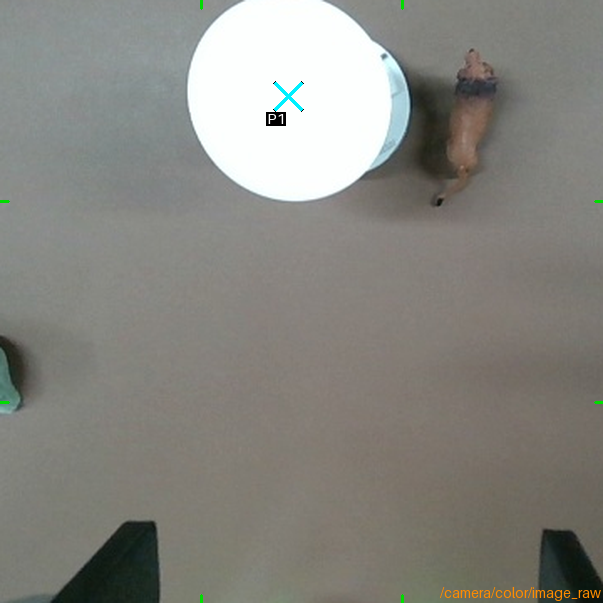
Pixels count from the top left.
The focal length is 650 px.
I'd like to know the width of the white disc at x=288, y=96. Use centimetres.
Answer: 12 centimeters
